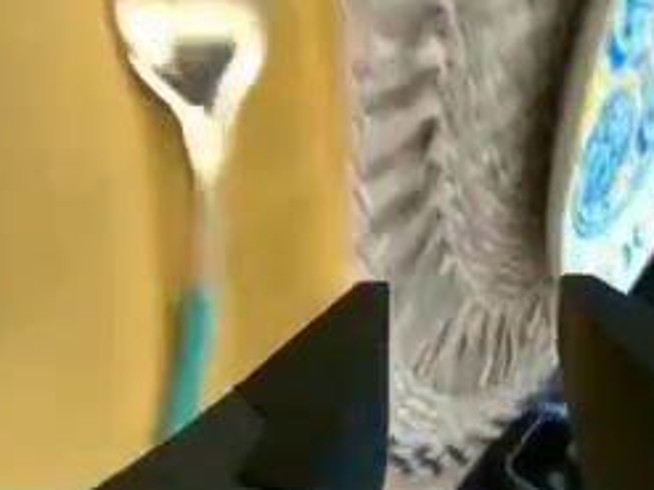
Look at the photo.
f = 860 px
Question: Camera distance of pixel (631, 80)?
Answer: It's 30cm away.

Question: Using depth, how far is the teal handle at pixel (189, 358) from pixel (477, 14)?
Answer: 11cm

Question: Work out how far the teal handle at pixel (189, 358) is from the camera's viewpoint.
Answer: Depth: 16cm.

Question: closer to camera: pixel (440, 419) or pixel (477, 14)?
Answer: Should be pixel (477, 14).

Question: Tell me the distance from the viewpoint to pixel (499, 395).
Answer: It's about 35cm away.

